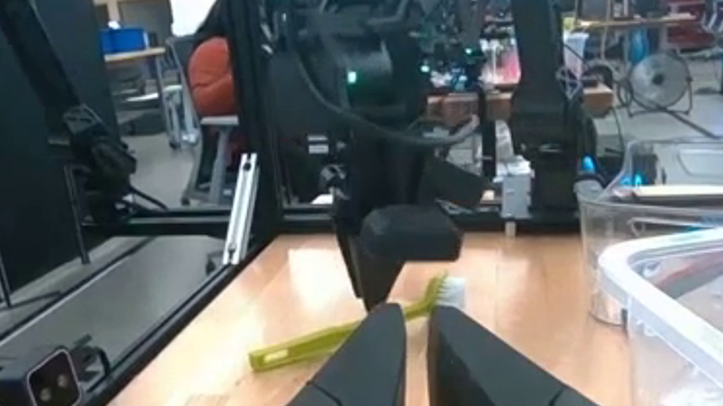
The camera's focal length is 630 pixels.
[INFO] point (562, 337) range from camera (centimetres): 51.5
[INFO] spatial distance point (413, 90) to point (255, 173) (centimetres): 42.1
[INFO] dist point (335, 263) to point (263, 356) (centimetres): 25.2
[INFO] point (381, 61) depth from viewpoint (centimetres): 41.3
[INFO] point (578, 173) depth from viewpoint (centimetres): 73.5
[INFO] point (335, 263) depth (from camera) (centimetres): 74.5
